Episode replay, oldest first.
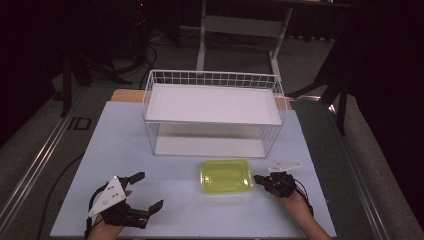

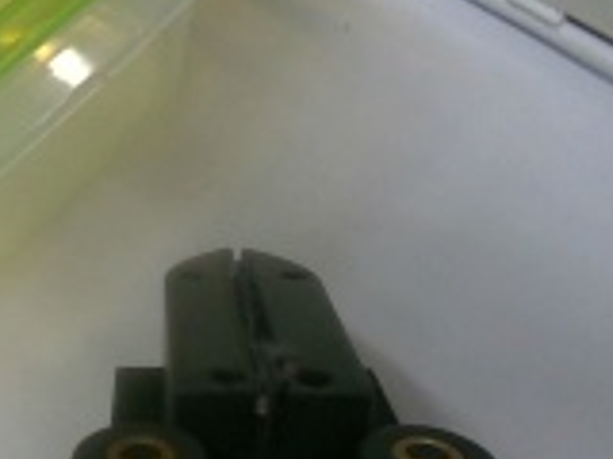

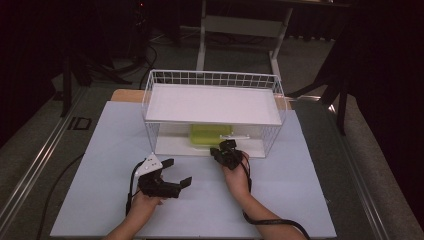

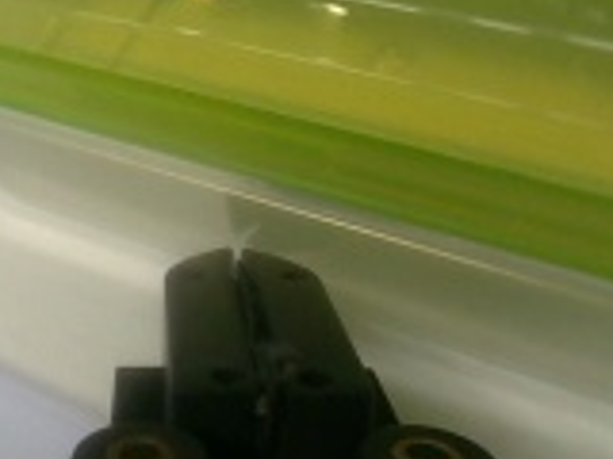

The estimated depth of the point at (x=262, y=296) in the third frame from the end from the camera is 3.6 inches.
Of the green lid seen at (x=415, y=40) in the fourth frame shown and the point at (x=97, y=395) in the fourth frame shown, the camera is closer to the point at (x=97, y=395) in the fourth frame shown.
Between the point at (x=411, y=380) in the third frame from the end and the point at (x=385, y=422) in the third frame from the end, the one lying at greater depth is the point at (x=411, y=380) in the third frame from the end.
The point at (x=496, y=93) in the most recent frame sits 5.6 inches from the camera.
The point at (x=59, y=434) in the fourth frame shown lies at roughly 5.1 inches from the camera.
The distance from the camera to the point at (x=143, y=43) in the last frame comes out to 6.3 inches.
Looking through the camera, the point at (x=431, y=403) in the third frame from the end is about 4.7 inches away.
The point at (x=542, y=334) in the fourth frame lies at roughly 4.0 inches from the camera.
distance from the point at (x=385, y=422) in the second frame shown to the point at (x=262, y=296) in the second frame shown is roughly 0.8 inches
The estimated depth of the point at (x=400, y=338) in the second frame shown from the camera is 4.9 inches.
